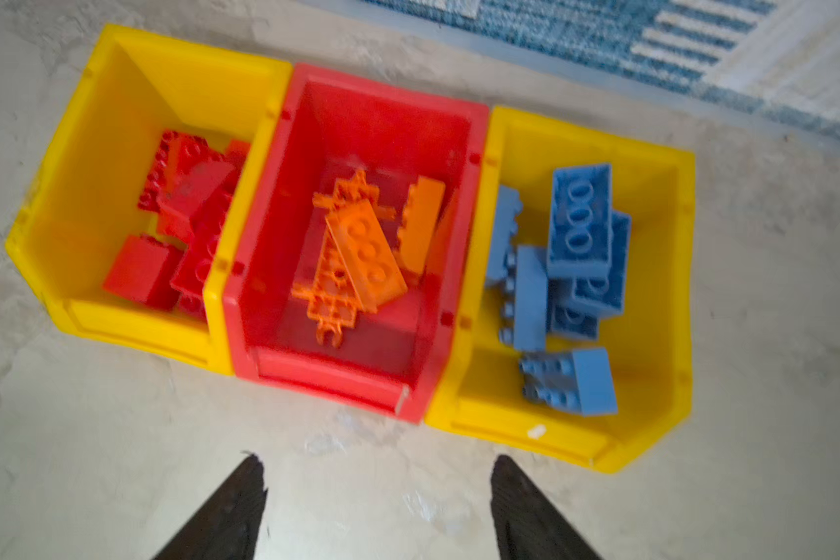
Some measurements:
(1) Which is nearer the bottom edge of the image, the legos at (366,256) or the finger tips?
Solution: the finger tips
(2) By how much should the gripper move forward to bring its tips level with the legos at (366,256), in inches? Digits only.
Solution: 5.8
